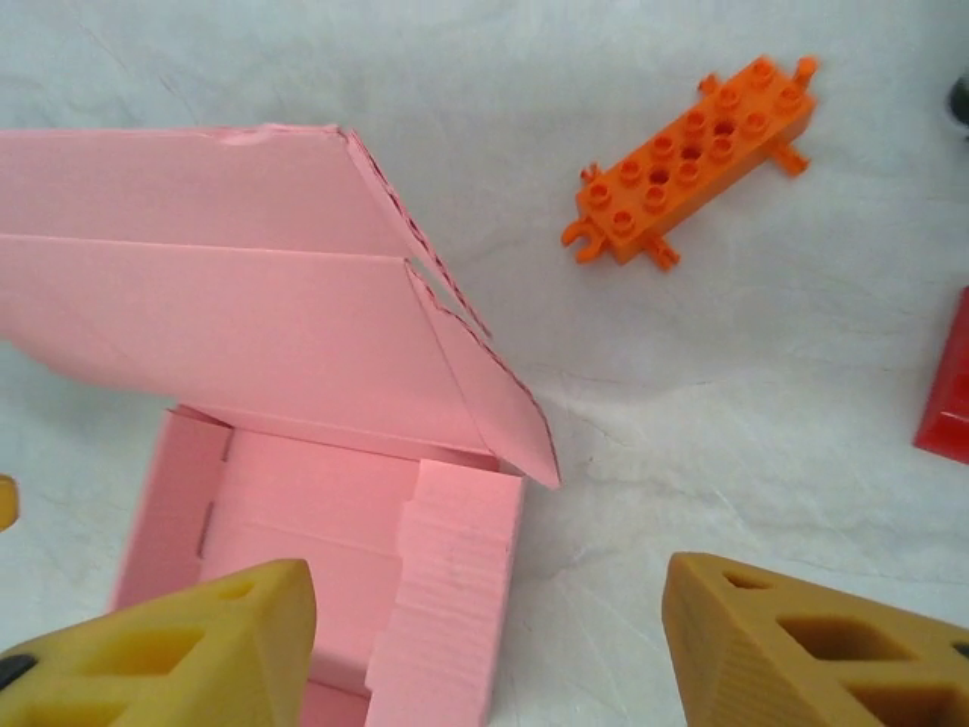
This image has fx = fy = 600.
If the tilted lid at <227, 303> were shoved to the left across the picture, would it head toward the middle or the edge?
The edge.

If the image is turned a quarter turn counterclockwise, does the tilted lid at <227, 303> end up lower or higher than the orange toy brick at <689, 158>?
Lower.

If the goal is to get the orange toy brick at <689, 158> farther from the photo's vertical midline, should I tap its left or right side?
Left.

